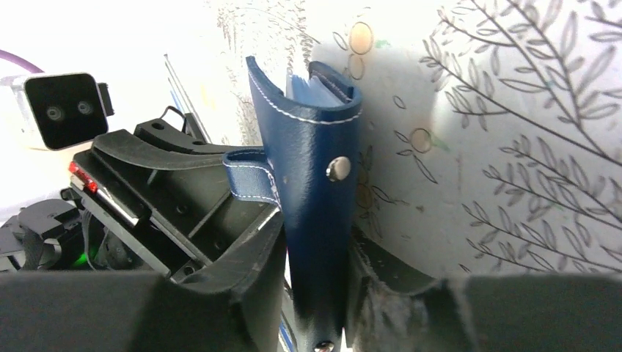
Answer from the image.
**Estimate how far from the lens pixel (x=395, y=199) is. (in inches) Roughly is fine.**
About 5 inches.

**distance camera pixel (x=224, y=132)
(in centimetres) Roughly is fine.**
About 32 centimetres.

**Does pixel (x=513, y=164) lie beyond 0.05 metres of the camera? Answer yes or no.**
Yes.

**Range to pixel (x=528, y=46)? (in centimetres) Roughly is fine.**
About 7 centimetres.

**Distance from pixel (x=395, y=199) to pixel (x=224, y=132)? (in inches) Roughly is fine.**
About 9 inches.

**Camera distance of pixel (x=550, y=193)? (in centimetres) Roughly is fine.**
About 7 centimetres.

